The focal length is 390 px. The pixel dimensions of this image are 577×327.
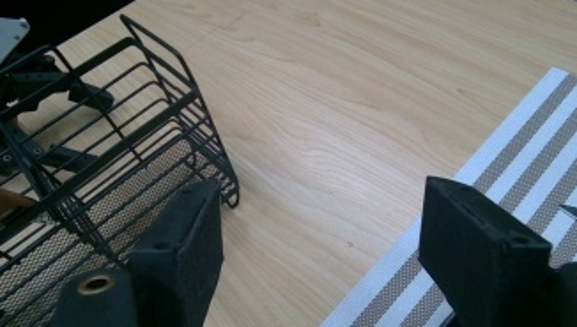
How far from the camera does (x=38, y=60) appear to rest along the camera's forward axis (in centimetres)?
36.5

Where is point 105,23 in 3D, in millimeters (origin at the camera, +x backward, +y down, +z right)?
(-506, -182, -238)

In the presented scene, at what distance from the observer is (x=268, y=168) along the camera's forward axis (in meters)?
0.329

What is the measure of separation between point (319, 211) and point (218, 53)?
23.4cm

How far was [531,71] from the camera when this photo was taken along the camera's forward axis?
0.351 meters

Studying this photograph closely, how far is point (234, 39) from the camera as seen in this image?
1.465ft

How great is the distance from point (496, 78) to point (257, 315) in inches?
11.60

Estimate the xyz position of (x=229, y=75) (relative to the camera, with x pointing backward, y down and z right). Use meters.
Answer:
(-0.410, -0.093, -0.062)

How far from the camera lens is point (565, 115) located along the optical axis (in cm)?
31.6

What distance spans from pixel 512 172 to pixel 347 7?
0.266m

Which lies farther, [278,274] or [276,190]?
[276,190]

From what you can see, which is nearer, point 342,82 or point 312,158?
point 312,158

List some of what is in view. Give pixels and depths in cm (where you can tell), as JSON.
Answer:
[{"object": "basket", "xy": [94, 152]}, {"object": "placemat", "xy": [528, 144], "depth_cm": 30.5}]

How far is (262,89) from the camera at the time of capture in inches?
15.35

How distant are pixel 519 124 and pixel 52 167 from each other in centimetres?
39.9

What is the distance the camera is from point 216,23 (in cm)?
47.1

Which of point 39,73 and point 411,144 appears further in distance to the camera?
point 39,73

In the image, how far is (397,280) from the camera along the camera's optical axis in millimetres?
257
